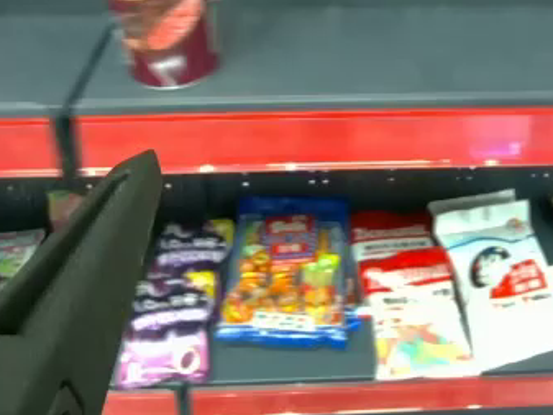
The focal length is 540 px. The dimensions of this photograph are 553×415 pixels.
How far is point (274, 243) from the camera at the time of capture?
2.524ft

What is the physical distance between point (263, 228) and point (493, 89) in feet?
1.56

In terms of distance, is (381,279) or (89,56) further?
(381,279)

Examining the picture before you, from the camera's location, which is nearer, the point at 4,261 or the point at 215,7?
the point at 215,7

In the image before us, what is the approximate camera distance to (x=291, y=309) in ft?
2.30

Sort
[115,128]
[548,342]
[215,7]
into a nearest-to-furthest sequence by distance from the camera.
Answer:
[115,128]
[215,7]
[548,342]

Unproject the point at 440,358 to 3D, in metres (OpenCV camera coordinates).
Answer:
(0.206, 0.189, 0.662)

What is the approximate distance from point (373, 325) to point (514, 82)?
40.8 centimetres

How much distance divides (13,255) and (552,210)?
81.8cm

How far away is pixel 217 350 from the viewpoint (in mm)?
704

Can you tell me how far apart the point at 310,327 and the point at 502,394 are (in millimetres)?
258

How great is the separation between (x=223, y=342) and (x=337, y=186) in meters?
0.29

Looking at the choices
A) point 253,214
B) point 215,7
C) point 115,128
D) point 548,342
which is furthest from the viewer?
point 253,214

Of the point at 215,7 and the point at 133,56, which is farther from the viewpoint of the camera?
the point at 215,7

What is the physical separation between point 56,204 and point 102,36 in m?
0.47

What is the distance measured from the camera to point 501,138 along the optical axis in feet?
1.16

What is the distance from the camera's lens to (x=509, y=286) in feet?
2.27

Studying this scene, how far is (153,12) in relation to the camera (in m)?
0.35

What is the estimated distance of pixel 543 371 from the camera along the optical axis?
0.65 m

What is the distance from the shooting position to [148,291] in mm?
766

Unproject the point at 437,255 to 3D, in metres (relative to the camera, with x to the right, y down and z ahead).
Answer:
(0.222, 0.065, 0.725)

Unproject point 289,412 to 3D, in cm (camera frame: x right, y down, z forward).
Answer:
(1.8, 25.5, 67.9)

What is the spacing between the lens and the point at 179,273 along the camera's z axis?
2.514ft
